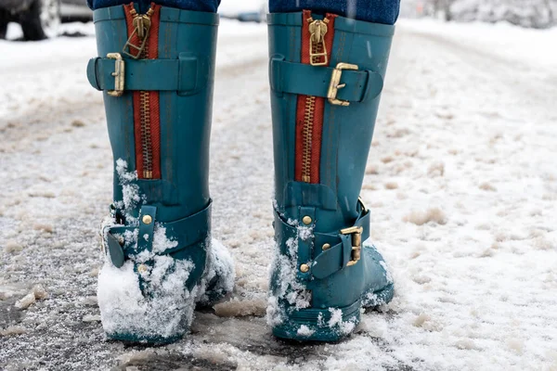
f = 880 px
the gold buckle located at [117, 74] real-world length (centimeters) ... 4.6
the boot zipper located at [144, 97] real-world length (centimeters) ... 17.8
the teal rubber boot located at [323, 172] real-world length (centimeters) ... 36.3
